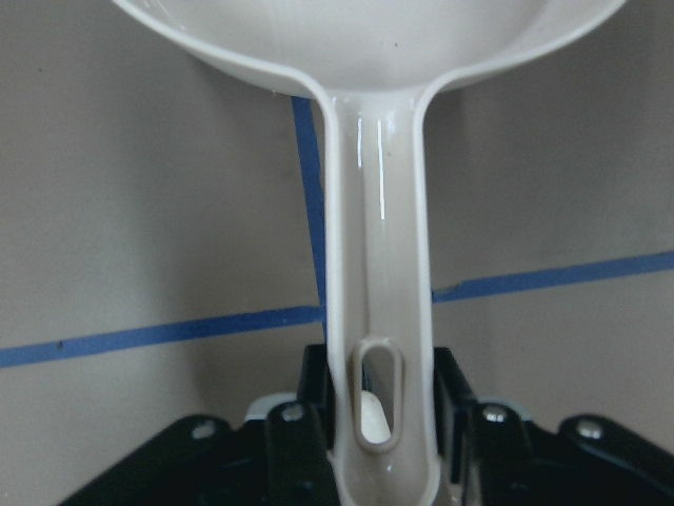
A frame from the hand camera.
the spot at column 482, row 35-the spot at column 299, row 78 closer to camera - the spot at column 299, row 78
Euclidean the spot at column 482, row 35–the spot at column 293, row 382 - 18.7 cm
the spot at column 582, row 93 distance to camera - 25.1 cm
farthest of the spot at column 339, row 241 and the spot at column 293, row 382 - the spot at column 293, row 382
